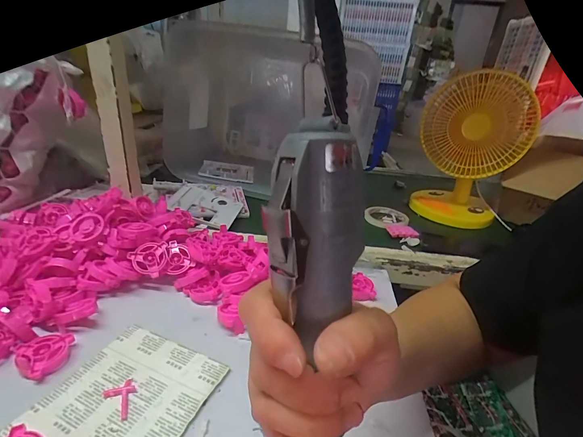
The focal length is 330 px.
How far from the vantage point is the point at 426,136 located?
701 millimetres

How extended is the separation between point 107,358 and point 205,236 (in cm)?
25.6

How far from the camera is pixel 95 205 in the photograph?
1.744 feet

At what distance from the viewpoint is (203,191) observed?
2.396 ft

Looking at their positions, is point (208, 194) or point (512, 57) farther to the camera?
point (512, 57)

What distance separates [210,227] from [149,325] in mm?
245

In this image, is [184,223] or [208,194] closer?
[184,223]

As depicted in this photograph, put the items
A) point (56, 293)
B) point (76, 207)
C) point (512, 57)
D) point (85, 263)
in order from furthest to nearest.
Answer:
point (512, 57) > point (76, 207) > point (85, 263) > point (56, 293)

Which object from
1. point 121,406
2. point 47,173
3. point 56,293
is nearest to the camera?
point 121,406

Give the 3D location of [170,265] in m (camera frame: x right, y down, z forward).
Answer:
(-0.182, 0.071, 0.490)

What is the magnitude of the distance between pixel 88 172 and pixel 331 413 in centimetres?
79.7

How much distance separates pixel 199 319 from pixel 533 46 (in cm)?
208.0

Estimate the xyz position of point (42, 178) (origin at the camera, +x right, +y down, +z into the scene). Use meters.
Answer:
(-0.510, -0.081, 0.666)

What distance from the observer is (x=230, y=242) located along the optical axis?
0.557m

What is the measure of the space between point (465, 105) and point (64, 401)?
2.606 feet

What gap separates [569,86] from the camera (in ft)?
5.919

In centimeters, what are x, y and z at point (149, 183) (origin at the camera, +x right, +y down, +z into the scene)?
(-37.6, -9.4, 86.3)

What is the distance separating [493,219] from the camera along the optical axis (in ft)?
2.478

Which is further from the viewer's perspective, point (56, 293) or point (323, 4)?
point (56, 293)

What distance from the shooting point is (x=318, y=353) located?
0.135 meters

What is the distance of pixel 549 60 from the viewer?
1566 millimetres

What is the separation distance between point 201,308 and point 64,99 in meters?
0.447

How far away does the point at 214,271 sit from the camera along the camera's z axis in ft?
1.665
